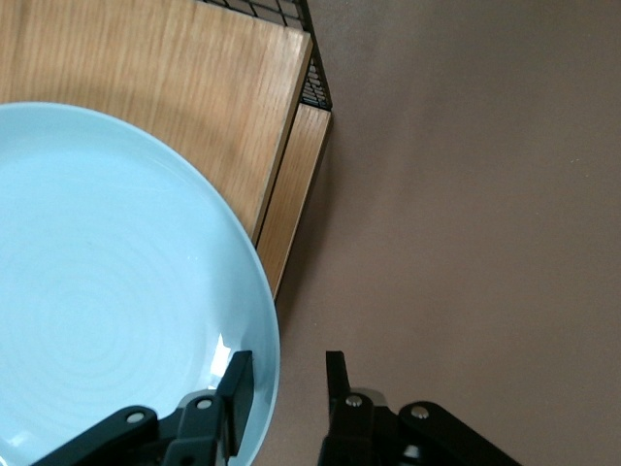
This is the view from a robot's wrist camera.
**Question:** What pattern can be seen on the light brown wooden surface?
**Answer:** Straight wood grain lines

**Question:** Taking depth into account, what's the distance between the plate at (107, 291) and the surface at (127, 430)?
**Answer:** 77mm

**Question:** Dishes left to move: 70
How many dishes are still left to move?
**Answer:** There are 70 dishes left to move.

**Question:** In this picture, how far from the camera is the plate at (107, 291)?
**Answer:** 163mm

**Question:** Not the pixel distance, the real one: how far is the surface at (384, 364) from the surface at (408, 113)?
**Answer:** 207mm

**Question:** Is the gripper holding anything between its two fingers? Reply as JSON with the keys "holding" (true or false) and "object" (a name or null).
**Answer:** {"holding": false, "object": null}

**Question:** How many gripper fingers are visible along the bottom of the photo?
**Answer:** Two

